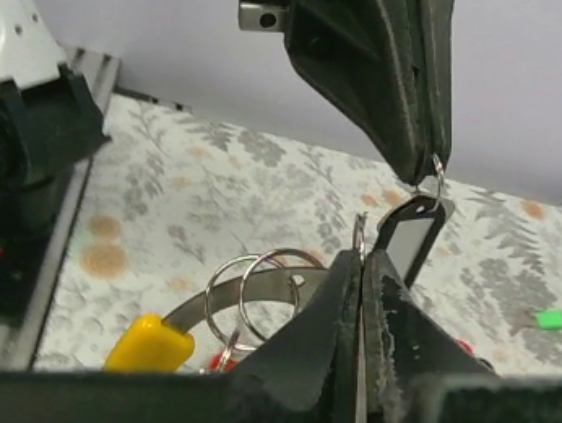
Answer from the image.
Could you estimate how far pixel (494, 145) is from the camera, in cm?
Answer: about 90.9 cm
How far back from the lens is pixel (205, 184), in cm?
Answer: about 69.0 cm
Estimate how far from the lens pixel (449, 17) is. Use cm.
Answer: about 18.5 cm
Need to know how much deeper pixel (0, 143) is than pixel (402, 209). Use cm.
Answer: about 27.0 cm
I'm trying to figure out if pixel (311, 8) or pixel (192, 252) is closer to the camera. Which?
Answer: pixel (311, 8)
